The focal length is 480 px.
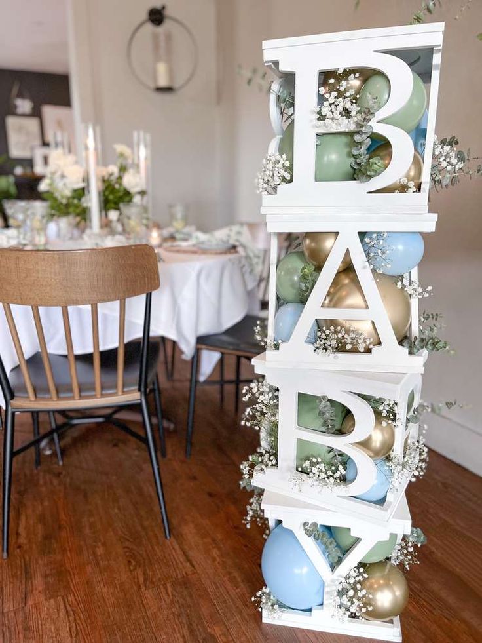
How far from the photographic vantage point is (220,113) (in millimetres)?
3592

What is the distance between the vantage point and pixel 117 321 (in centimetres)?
153

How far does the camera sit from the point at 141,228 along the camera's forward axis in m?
2.14

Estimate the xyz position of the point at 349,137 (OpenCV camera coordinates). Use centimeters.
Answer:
(20, -35, 90)

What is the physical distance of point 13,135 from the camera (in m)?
6.84

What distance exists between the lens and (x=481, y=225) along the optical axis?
5.38ft

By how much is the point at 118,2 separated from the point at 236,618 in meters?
3.58

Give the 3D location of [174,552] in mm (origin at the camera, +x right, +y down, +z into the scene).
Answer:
(-187, 651, 1346)

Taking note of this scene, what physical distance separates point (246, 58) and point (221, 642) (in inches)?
129

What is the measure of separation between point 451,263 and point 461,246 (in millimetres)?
75

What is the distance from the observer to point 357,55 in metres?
0.85

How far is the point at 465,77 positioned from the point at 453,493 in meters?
1.42

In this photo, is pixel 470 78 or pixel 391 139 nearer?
pixel 391 139

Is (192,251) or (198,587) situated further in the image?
(192,251)

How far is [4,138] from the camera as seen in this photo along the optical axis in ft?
22.4

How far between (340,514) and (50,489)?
109 centimetres

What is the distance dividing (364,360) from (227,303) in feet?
2.89

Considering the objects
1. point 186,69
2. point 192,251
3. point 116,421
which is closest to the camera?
point 116,421

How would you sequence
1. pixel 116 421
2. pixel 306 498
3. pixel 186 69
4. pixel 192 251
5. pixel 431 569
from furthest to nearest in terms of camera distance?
pixel 186 69
pixel 192 251
pixel 116 421
pixel 431 569
pixel 306 498

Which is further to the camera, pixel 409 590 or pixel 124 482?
pixel 124 482

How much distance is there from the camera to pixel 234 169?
358cm

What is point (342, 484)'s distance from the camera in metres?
1.03

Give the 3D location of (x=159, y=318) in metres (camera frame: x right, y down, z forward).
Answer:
(-0.27, -0.01, 1.58)
